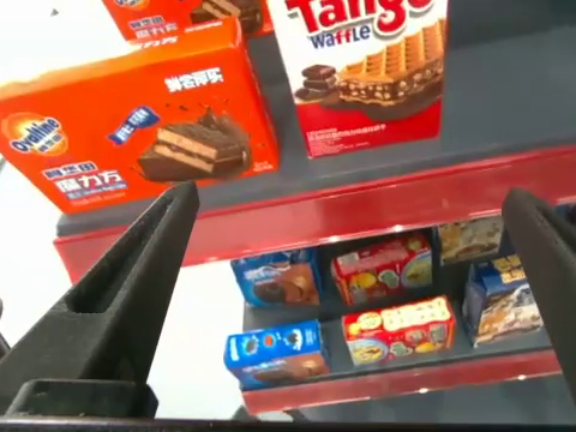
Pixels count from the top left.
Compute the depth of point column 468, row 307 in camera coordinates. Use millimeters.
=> 519 millimeters
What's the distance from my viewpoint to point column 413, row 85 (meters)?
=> 0.240 meters
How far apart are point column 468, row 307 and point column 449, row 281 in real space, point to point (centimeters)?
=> 9.4 centimeters
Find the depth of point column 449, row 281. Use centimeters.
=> 61.0 centimeters
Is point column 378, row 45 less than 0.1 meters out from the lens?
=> nope
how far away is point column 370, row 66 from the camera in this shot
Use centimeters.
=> 22.9 centimeters
